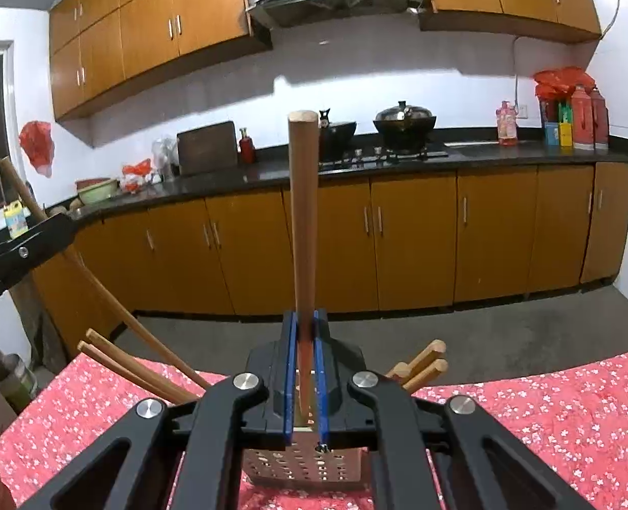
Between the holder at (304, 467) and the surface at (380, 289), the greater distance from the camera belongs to the surface at (380, 289).
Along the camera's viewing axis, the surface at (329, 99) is 166 centimetres out.
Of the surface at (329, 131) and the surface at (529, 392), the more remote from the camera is the surface at (329, 131).
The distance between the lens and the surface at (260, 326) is 164 centimetres.
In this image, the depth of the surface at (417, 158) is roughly 128 centimetres.
